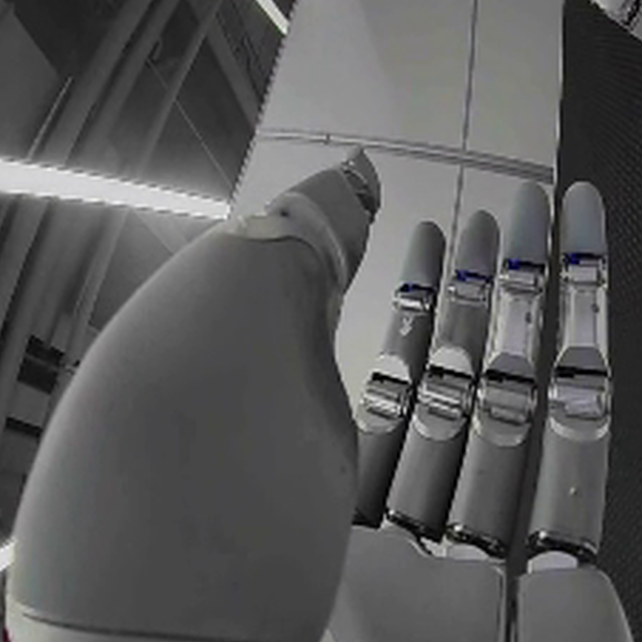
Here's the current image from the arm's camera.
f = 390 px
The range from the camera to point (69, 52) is 187.5 cm.
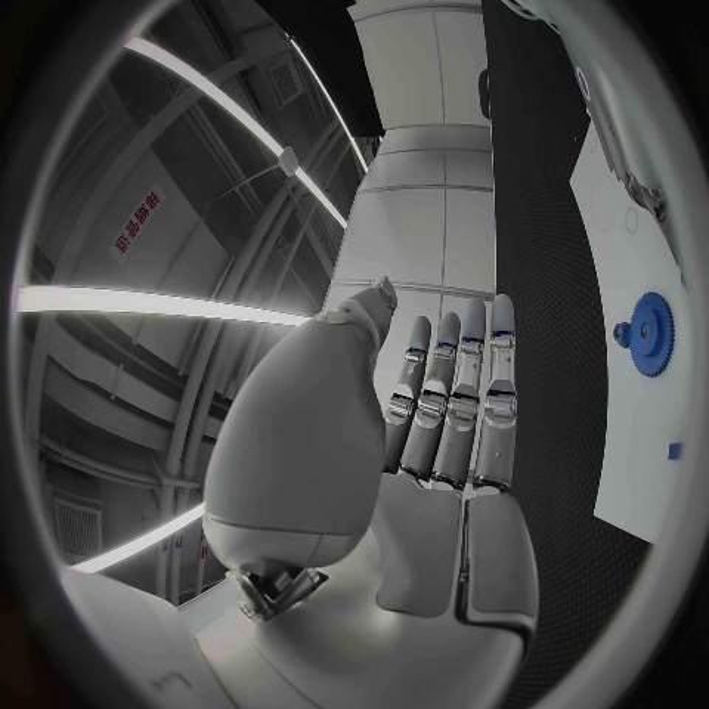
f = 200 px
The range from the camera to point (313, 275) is 346.5 cm.
